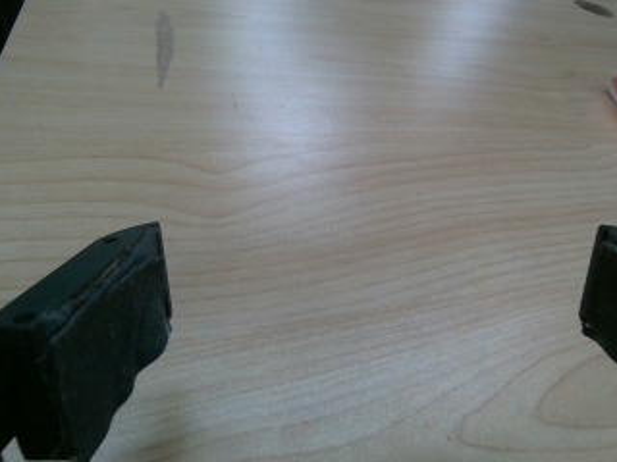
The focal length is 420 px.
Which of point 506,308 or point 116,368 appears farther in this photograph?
point 506,308

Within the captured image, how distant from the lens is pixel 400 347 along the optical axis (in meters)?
0.13

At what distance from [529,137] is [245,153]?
0.17 meters

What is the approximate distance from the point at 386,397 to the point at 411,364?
14 mm

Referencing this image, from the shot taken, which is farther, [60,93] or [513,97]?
[513,97]

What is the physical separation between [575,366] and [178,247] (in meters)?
0.14

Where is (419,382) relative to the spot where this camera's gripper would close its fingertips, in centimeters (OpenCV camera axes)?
(1.7, 4.4, 1.3)

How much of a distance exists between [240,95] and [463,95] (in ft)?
0.46

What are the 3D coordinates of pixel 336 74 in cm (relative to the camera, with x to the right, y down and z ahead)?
(1.7, -9.3, 24.8)

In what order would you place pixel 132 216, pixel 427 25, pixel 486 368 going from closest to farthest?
pixel 486 368, pixel 132 216, pixel 427 25

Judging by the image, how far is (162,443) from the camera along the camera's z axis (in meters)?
0.10

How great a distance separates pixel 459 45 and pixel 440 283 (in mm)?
239

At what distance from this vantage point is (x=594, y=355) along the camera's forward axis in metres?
0.14

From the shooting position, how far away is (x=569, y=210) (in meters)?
0.20

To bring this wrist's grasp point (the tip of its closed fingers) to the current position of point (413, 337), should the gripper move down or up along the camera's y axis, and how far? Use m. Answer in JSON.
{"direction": "down", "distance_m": 0.033}

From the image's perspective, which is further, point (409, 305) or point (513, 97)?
point (513, 97)

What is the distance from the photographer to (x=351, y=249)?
15.6 centimetres

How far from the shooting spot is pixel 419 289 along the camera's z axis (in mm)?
148

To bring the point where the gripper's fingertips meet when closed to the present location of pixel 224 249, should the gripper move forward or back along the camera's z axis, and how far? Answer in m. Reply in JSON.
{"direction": "forward", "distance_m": 0.036}

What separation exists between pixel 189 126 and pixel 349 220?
8.5cm

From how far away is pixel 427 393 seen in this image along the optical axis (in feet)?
0.40

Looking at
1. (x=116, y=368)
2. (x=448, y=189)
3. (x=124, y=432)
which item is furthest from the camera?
(x=448, y=189)

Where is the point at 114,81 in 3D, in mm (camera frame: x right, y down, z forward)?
(-92, -71, 204)

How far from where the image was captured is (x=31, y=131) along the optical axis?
0.17 meters

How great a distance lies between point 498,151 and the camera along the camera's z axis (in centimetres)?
21.9

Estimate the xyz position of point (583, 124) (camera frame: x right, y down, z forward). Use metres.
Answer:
(0.178, -0.069, 0.259)

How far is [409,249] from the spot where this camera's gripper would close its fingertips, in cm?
5.5
